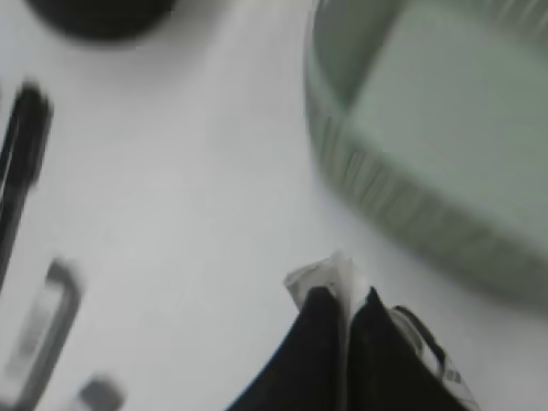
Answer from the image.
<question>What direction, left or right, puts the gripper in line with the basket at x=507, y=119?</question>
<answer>Right, judging by the image.</answer>
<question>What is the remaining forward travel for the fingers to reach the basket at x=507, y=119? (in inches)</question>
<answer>8.5 inches along the approach axis.</answer>
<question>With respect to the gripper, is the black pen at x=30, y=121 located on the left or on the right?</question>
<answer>Left.</answer>
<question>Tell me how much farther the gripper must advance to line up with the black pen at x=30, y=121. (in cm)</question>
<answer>Still 15.7 centimetres.</answer>
